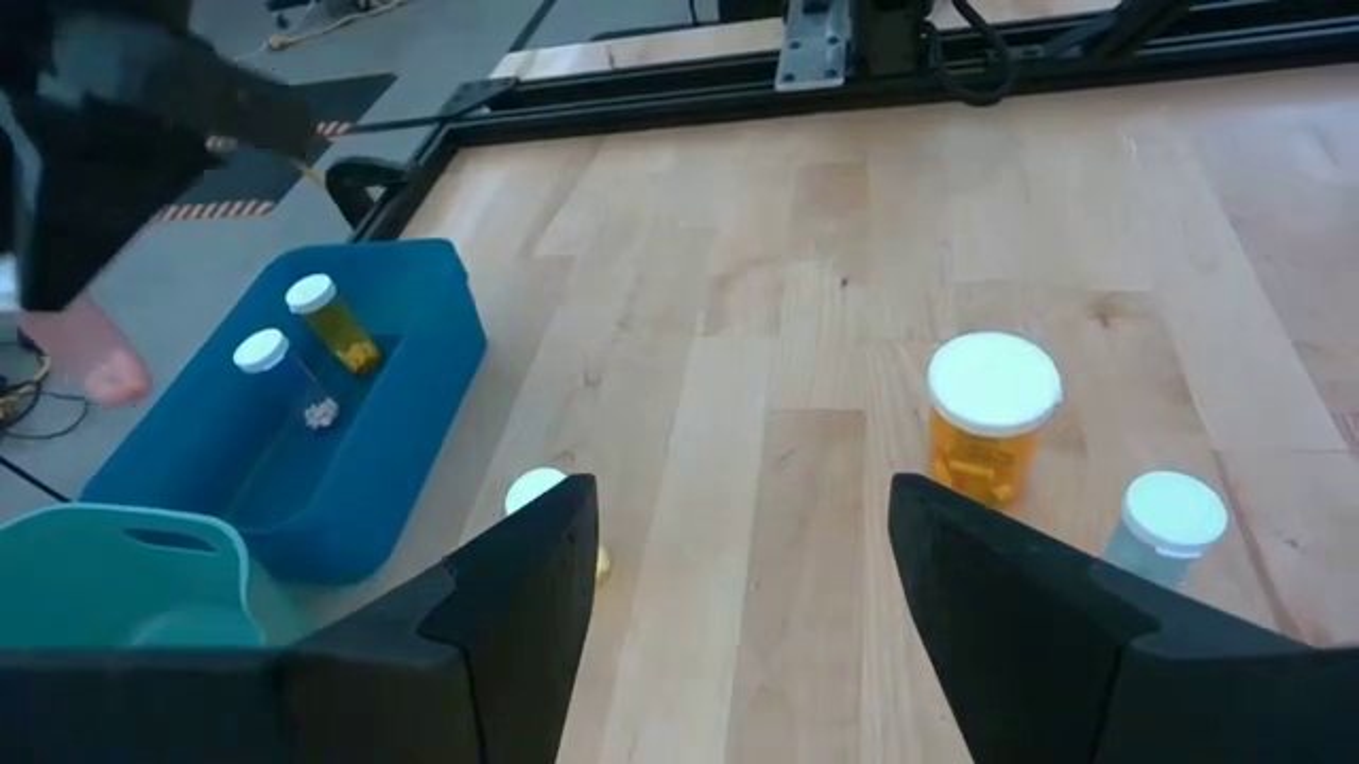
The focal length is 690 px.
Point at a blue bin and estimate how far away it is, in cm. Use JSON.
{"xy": [266, 480], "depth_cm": 38.1}
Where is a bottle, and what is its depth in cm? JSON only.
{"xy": [1173, 527], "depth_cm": 20.7}
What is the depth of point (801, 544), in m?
0.294
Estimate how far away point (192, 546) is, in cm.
28.2
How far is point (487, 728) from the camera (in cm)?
6.4
